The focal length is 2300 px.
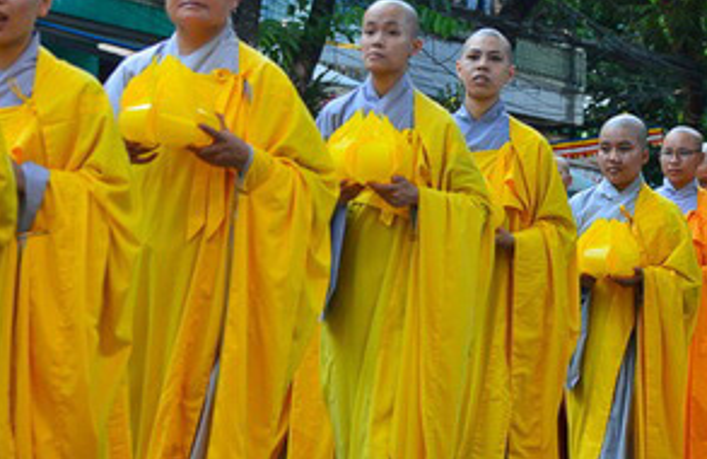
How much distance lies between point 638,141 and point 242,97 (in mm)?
3753

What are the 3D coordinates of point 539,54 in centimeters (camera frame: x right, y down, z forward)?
(268, -253, 3328)

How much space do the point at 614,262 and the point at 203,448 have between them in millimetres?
3743

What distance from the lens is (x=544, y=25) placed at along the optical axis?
2241 cm

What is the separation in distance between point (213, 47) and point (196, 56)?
54 millimetres

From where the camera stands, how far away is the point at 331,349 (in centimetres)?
726

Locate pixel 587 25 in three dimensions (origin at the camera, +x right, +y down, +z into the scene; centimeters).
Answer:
(238, -207, 2344)

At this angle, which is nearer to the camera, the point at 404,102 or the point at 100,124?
the point at 100,124

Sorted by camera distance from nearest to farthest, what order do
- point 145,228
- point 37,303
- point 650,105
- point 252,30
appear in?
1. point 37,303
2. point 145,228
3. point 252,30
4. point 650,105

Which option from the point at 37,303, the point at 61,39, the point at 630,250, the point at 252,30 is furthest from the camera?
the point at 61,39

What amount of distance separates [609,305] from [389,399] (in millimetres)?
2762

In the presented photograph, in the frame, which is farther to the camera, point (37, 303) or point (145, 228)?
point (145, 228)

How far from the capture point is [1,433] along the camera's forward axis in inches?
191

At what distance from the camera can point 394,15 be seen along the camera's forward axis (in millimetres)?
7310

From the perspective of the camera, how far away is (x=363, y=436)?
7058 millimetres

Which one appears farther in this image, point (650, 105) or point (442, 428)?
point (650, 105)

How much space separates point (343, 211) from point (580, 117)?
27219 millimetres

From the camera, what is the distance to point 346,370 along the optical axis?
283 inches

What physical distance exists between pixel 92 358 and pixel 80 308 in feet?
0.43

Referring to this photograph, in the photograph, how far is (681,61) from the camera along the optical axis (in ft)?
71.4

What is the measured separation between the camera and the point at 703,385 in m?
10.7

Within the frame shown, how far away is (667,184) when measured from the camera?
10.8 meters

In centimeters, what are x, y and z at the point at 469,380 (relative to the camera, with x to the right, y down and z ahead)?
(38, 50, 763)
